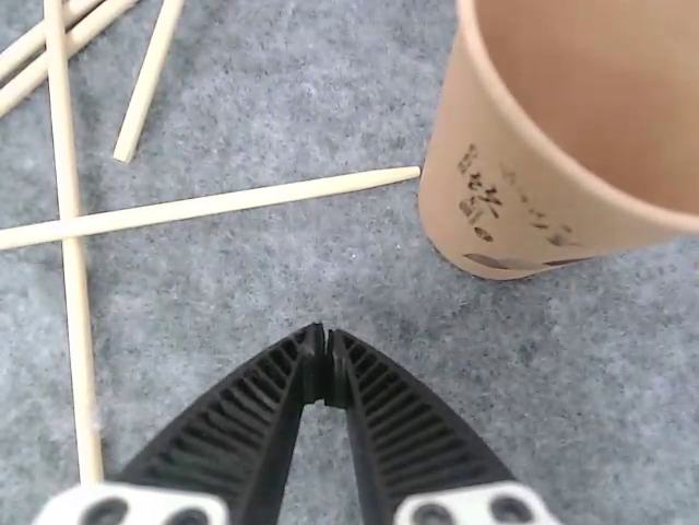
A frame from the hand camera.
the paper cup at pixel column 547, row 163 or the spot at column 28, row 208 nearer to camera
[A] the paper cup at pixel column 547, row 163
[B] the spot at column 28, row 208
[A] the paper cup at pixel column 547, row 163
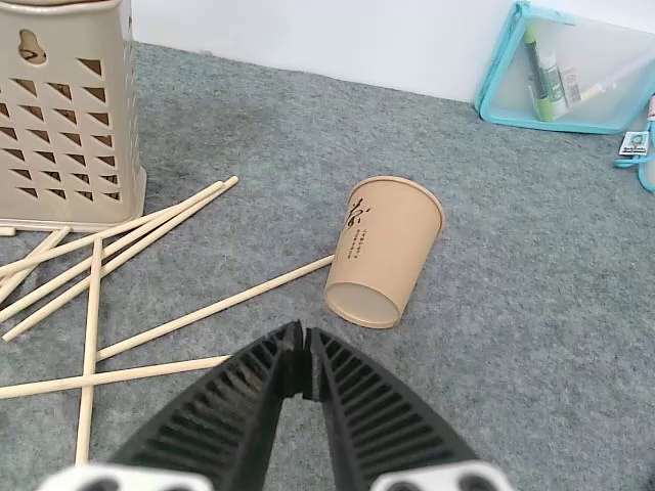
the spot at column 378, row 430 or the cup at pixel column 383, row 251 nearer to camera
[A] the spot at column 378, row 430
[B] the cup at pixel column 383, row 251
[A] the spot at column 378, row 430
